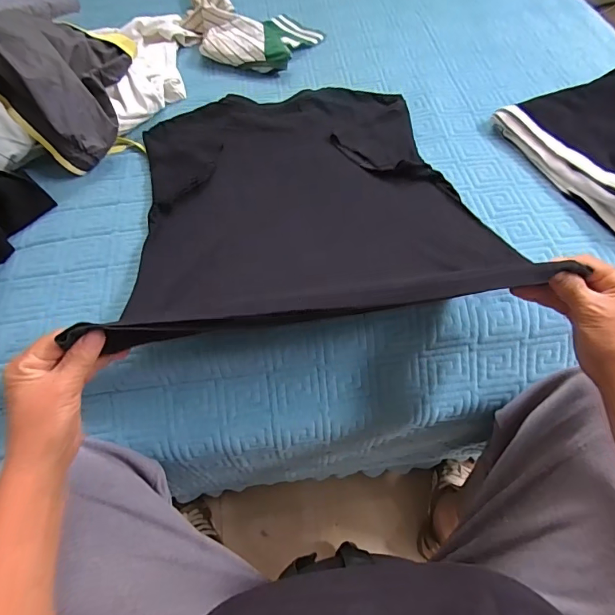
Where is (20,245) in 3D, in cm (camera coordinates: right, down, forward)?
(-41.8, -9.1, 60.8)

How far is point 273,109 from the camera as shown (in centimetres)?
76.7

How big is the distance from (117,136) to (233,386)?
49.1 cm

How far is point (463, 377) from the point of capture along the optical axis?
55.3cm

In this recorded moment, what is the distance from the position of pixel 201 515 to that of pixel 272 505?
0.14 metres

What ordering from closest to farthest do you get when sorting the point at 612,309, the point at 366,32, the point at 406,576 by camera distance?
the point at 406,576
the point at 612,309
the point at 366,32

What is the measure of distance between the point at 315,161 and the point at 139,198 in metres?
0.28

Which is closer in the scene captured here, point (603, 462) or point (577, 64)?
point (603, 462)

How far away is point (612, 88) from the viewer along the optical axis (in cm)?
71.6

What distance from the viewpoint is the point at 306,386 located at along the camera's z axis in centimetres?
54.3

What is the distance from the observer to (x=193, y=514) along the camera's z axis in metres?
0.76

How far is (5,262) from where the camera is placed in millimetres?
590

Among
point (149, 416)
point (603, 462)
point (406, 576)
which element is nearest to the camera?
point (406, 576)

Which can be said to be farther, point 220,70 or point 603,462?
point 220,70

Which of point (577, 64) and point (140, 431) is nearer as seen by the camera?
point (140, 431)

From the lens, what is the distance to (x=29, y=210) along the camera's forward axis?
62.4 centimetres

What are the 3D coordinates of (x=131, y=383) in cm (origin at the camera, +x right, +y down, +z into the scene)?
(-22.1, 9.6, 52.4)

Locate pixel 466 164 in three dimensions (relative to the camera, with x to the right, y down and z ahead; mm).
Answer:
(256, -230, 672)

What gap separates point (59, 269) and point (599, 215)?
0.76m

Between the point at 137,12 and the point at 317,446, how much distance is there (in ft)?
3.22

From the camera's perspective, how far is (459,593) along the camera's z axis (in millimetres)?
273

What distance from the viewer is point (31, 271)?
1.893 ft

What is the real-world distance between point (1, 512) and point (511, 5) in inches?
50.53
